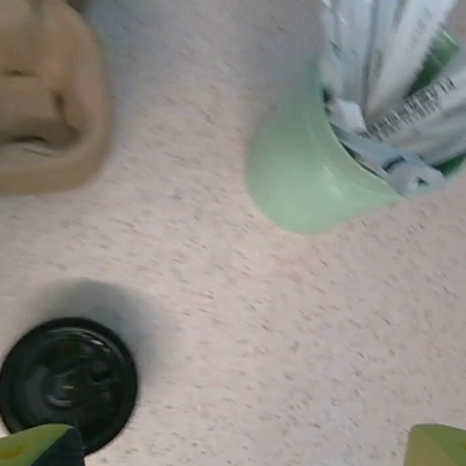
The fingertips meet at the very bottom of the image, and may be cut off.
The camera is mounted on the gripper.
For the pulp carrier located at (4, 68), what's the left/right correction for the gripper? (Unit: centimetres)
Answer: Probably 14.7 centimetres to the left.
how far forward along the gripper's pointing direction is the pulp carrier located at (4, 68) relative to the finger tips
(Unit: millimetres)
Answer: 276 millimetres or so.
